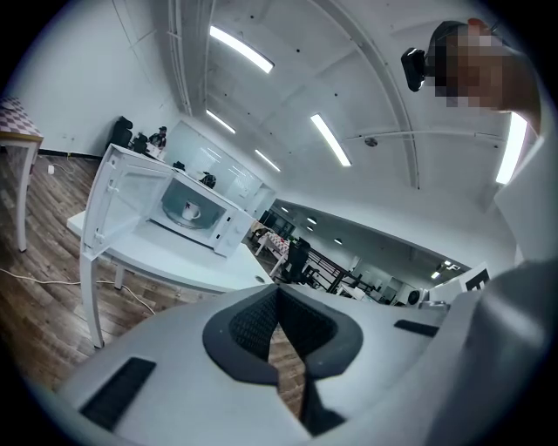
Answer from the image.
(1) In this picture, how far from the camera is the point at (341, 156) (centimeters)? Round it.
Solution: 223
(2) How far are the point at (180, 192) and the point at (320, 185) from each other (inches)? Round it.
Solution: 174
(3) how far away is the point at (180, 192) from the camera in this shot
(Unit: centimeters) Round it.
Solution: 61
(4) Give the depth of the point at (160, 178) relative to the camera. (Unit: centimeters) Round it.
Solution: 36
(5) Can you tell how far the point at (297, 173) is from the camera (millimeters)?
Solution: 5686
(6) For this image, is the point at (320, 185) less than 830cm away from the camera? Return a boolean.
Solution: true
